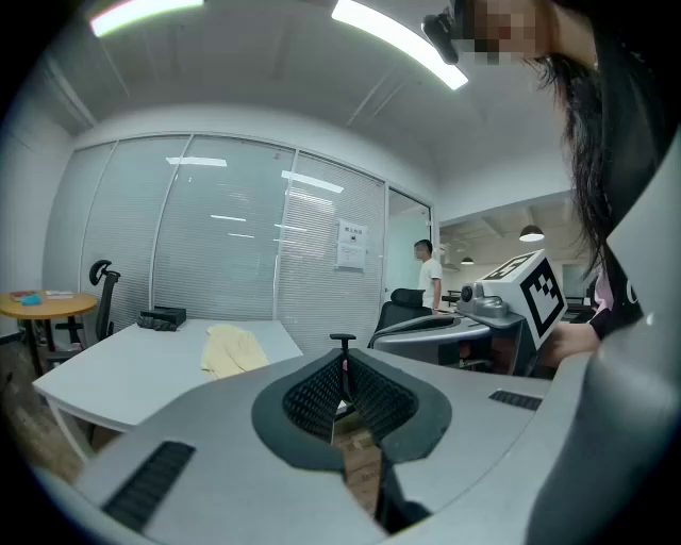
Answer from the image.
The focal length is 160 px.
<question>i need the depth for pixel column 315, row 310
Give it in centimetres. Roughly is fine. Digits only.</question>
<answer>139</answer>
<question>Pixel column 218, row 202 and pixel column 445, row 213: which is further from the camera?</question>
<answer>pixel column 445, row 213</answer>
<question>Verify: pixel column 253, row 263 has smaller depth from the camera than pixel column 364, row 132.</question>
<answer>yes</answer>
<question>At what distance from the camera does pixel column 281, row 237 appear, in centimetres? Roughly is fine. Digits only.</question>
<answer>128</answer>
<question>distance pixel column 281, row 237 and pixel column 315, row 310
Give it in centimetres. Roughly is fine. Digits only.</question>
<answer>69</answer>
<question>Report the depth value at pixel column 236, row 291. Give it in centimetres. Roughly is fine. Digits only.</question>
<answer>113</answer>
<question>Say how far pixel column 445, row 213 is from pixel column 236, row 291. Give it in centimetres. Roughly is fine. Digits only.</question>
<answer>274</answer>
